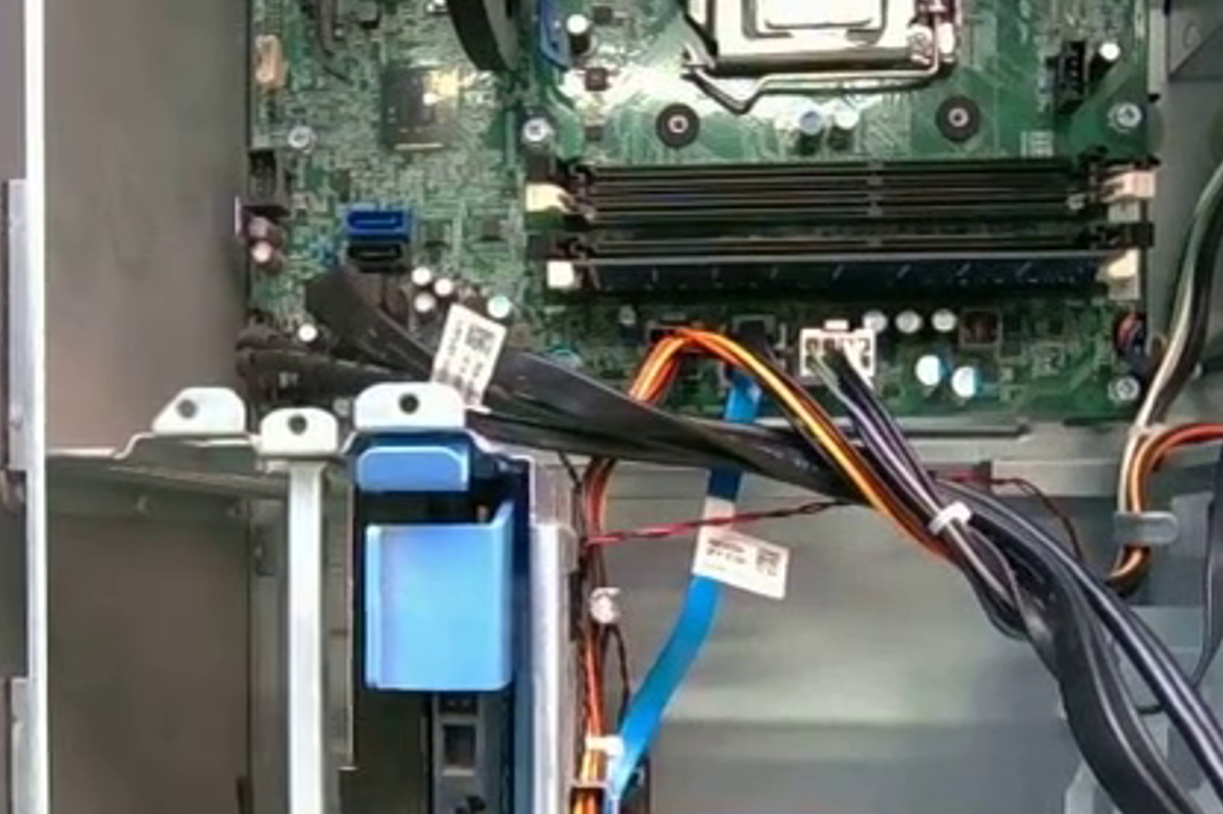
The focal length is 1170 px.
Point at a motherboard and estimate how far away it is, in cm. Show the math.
Position in the image: (809, 107)
Edge pixels: (251, 139), (1150, 139)
Size in the image = 1150 - 251 = 899 px
Actual size ≈ 24.4 cm
Distance from the camera = focal length * actual size / size in the image = 1170 * 24.4 / 899 = 31.8 cm
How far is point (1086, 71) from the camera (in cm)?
29.9
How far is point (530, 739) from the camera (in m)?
0.195
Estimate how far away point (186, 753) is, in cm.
29.2
